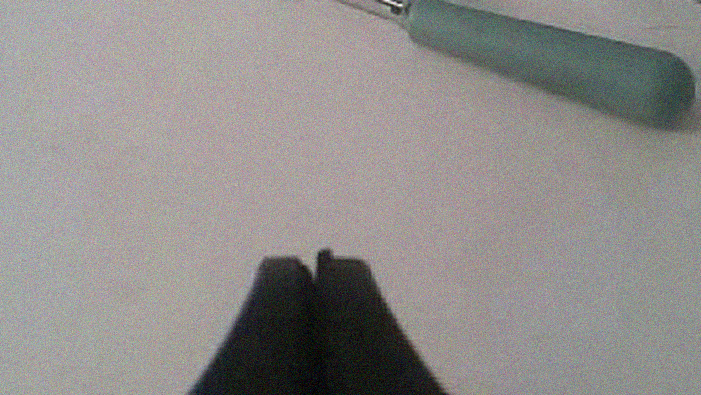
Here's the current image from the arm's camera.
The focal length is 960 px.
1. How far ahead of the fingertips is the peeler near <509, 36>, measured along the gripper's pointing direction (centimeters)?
around 20.6 cm
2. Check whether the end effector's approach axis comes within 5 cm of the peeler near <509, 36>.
no
